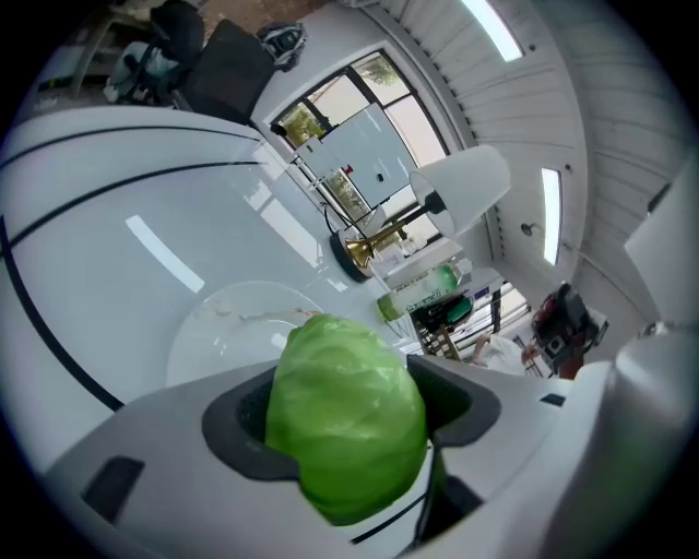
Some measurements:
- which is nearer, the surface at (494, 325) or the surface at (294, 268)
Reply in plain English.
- Out of the surface at (494, 325) and the surface at (294, 268), closest to the camera is the surface at (294, 268).
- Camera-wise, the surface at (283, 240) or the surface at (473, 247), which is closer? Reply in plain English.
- From the camera's viewpoint, the closer of the surface at (283, 240) and the surface at (473, 247) is the surface at (283, 240).
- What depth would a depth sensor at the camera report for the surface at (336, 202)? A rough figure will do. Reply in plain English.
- The camera sees the surface at (336, 202) at a depth of 2.7 m.
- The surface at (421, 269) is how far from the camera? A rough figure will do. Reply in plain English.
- As far as I can tell, the surface at (421, 269) is 2.9 m from the camera.
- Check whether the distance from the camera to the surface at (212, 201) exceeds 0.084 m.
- Yes
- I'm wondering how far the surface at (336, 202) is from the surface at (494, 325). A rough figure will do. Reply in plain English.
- The vector from the surface at (494, 325) to the surface at (336, 202) has a length of 6.8 m.
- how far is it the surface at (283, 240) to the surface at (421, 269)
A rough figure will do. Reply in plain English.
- The distance separating the surface at (283, 240) and the surface at (421, 269) is roughly 3.0 m.
